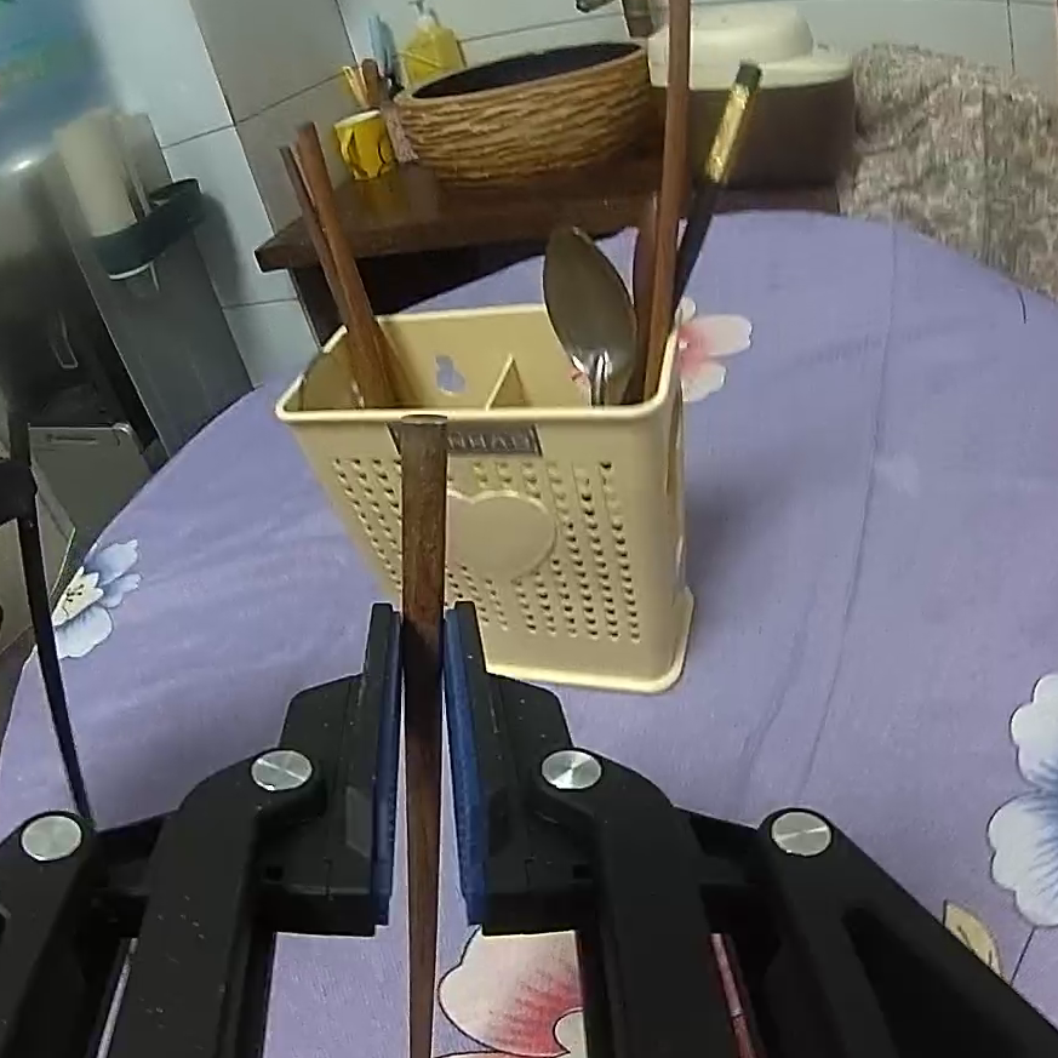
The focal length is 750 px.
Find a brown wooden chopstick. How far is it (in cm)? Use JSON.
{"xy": [428, 576], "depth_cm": 11.9}
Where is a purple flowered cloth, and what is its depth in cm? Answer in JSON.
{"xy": [1000, 619], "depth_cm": 25.6}
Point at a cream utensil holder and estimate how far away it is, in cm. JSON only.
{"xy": [562, 499], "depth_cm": 24.7}
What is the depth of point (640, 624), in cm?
27.9
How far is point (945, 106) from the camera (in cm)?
59.4
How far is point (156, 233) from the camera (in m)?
0.966
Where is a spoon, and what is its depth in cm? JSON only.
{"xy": [589, 302], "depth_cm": 26.1}
